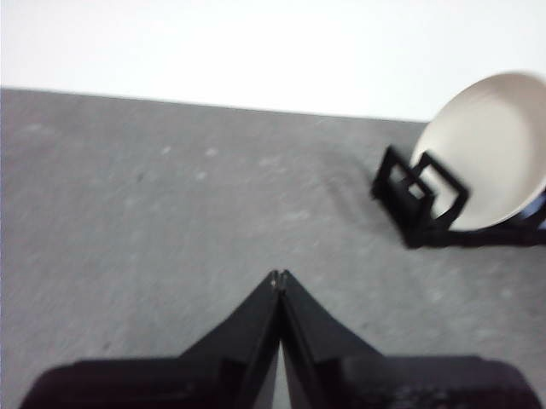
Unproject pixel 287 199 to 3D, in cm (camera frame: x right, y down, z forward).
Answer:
(1.1, -0.7, 51.6)

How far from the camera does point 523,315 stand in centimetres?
40.4

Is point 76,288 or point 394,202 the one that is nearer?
point 76,288

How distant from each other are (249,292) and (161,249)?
0.341ft

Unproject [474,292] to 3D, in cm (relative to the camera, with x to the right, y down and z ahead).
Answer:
(21.2, 9.5, 42.2)

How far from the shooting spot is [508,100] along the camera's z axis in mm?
487

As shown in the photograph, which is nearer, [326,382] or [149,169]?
[326,382]

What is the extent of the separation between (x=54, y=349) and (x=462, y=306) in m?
0.374

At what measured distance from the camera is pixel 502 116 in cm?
49.3

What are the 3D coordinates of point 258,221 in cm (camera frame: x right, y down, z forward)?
(-2.6, 1.9, 46.7)

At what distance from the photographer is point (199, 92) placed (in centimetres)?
73.4

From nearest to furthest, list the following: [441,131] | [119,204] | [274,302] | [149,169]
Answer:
1. [274,302]
2. [119,204]
3. [149,169]
4. [441,131]

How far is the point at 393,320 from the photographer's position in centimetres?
37.0

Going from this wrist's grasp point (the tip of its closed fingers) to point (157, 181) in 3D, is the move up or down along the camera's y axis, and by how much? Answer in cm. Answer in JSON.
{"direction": "up", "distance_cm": 5.7}

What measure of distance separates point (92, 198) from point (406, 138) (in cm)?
57.9

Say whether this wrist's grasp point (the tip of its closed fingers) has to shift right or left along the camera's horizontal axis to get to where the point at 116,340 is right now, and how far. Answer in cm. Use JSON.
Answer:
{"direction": "left", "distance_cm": 12.8}

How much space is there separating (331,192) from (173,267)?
260mm

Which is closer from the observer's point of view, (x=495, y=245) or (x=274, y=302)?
(x=274, y=302)

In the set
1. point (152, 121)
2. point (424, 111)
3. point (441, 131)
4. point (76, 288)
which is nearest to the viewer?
point (76, 288)

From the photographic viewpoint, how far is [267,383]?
10.1 cm

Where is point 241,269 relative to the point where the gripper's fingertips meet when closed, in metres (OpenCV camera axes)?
(-0.038, 0.039, 0.260)

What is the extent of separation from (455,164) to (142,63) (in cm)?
54.1

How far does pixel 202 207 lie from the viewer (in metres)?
0.470

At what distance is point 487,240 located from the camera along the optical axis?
49.4 centimetres

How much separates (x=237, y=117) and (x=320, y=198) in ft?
0.922

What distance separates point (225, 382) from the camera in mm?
58

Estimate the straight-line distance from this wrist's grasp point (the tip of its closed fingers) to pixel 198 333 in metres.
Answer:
0.217
